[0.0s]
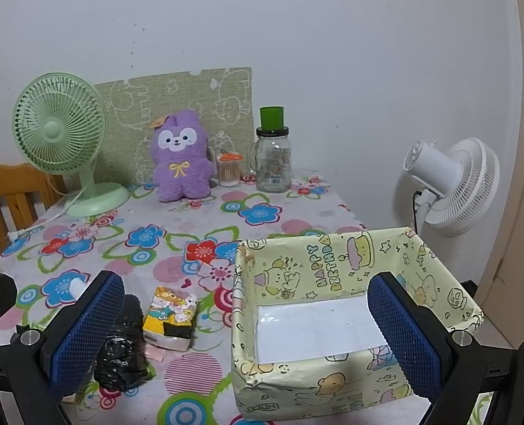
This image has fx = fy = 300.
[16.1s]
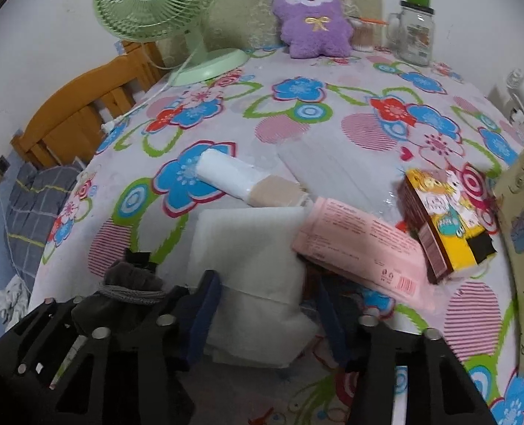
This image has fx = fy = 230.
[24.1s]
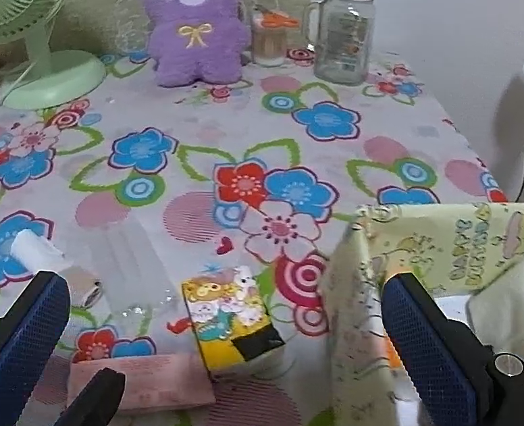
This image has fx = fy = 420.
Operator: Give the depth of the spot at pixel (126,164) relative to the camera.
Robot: 16.4 inches.
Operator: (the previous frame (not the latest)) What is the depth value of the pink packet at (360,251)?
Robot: 4.2 inches.
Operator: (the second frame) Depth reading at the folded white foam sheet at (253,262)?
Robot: 4.6 inches.
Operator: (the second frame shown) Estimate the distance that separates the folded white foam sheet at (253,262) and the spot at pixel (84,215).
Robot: 8.7 inches.
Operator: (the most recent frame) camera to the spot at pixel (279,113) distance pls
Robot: 19.7 inches.
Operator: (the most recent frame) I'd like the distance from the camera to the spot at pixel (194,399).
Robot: 9.5 inches.
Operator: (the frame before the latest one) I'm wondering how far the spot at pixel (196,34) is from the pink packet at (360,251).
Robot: 18.2 inches.
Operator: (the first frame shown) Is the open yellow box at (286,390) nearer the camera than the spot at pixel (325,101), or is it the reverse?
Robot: The open yellow box at (286,390).
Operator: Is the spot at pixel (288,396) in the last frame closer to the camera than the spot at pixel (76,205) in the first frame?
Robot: Yep.
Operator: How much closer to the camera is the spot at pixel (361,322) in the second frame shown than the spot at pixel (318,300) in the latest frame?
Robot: 9.3 inches.
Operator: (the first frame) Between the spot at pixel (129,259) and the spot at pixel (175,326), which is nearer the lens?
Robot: The spot at pixel (175,326).
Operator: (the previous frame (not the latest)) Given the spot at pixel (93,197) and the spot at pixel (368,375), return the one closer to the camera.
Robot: The spot at pixel (368,375).
